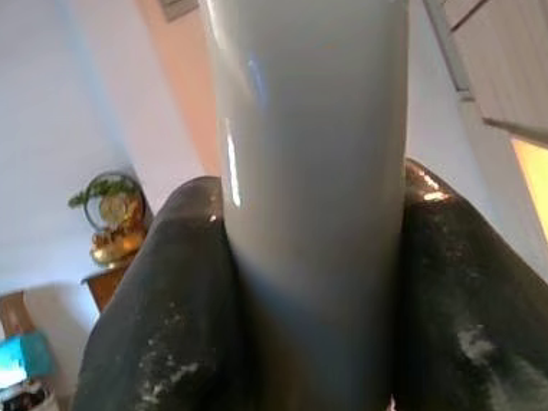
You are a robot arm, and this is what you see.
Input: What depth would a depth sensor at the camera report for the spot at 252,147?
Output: 0.061 metres
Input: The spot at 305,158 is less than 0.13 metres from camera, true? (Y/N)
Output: Y
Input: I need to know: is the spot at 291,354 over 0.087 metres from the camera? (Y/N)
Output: N
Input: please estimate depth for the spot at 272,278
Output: 0.066 metres
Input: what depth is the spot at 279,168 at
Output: 0.061 metres
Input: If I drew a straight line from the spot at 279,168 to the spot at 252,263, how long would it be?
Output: 0.012 metres
